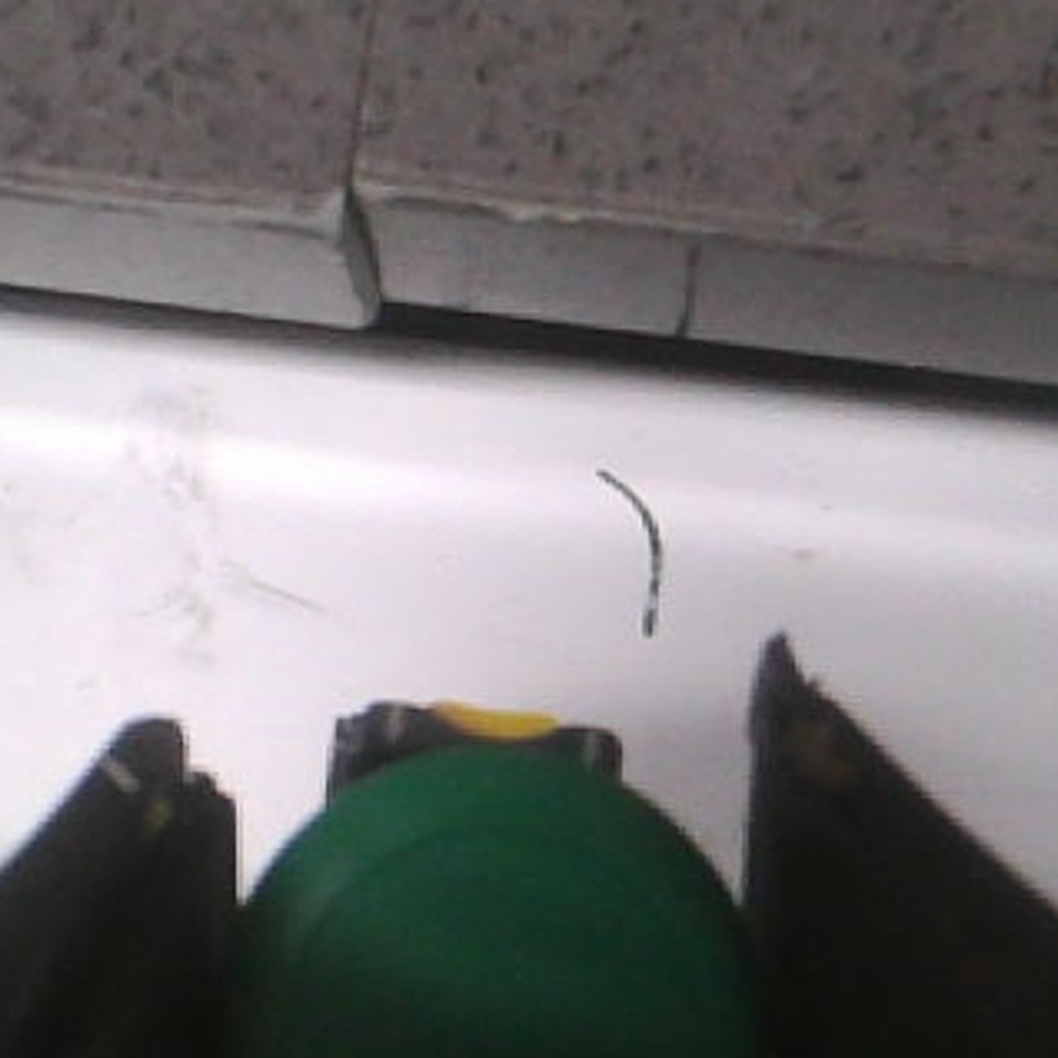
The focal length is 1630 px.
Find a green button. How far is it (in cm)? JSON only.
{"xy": [497, 1006], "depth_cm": 8.9}
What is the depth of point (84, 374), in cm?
27.0
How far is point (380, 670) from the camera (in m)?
0.258
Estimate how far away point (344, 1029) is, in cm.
9.0
